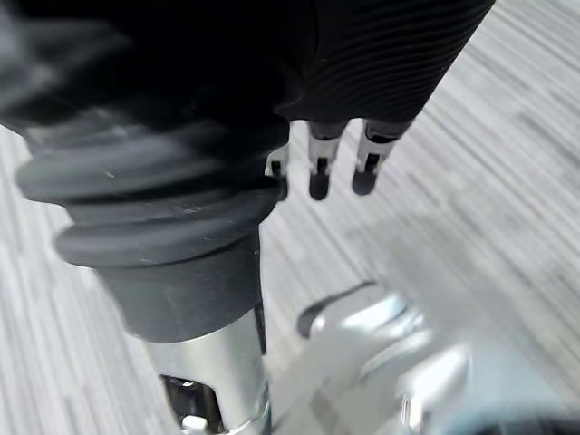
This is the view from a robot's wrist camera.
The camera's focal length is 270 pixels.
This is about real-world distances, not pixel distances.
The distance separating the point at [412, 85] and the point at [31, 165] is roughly 10.1cm.
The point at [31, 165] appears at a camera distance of 5.6cm.
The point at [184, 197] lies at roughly 6.1cm from the camera.
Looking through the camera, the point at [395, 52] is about 6.8cm away.
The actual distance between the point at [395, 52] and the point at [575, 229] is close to 62.2cm.
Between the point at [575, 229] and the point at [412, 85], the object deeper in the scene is the point at [575, 229].
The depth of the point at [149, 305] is 6.7cm.
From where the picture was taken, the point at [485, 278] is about 48.5cm away.
